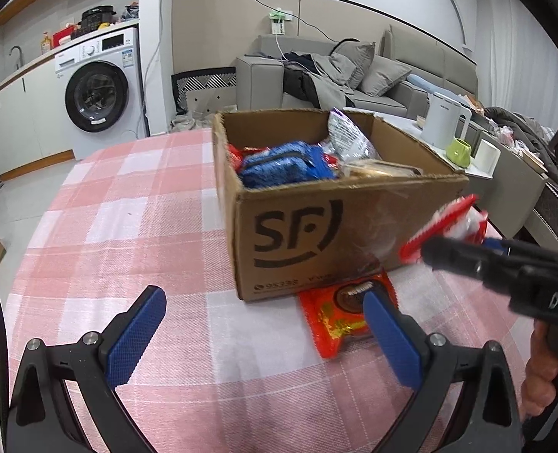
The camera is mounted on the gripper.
**Question:** How far are the surface at (428, 73) and the surface at (206, 75) from each other (millimetres)? Answer in a sentence.
**Answer:** That's roughly 2489mm.

**Question:** How far are the surface at (116, 308) and the surface at (215, 250) from each other (millimetres)? Answer in a sentence.
**Answer:** That's roughly 115mm.

**Question:** How far are the surface at (371, 336) and the surface at (299, 165) from each other (millimetres)? Answer in a sentence.
**Answer:** That's roughly 149mm.

**Question:** Is the surface at (428, 73) farther from the camera than the surface at (69, 147), or is it the other way around? Tell me briefly.
**Answer:** The surface at (428, 73).

**Question:** How far is the surface at (206, 75) from me, looking through this camera (millimetres)? Tell me briefly.
**Answer:** 1633mm.

**Question:** Tell me how far into the scene the surface at (215, 250) sits, measured from the camera. Measure in millimetres. Tell me briefly.
**Answer:** Depth: 231mm.

**Question:** Give me the depth of the surface at (116, 308). Measure in millimetres. Tell me briefly.
**Answer:** Approximately 167mm.

**Question:** Is the surface at (299, 165) less than 300mm from the camera?
**Answer:** yes

